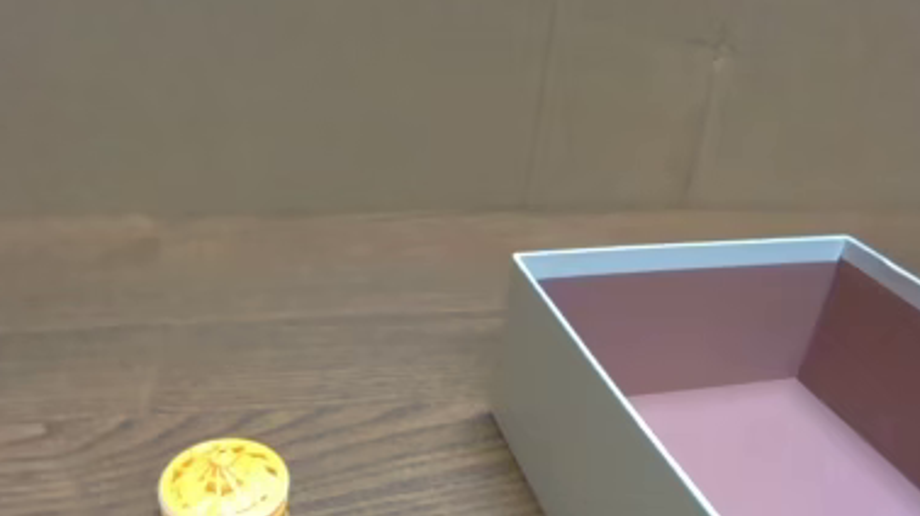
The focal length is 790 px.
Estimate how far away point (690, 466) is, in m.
0.383
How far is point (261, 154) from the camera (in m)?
0.585
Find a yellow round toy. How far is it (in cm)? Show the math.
Pixel: (225, 497)
Opposite edges: (159, 502), (288, 502)
Span in pixels = 288 − 159 = 129 px
True span ≈ 5.0 cm
Depth = focal length × true span / span in pixels = 790 × 5.0 / 129 = 30.6 cm
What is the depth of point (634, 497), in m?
0.268
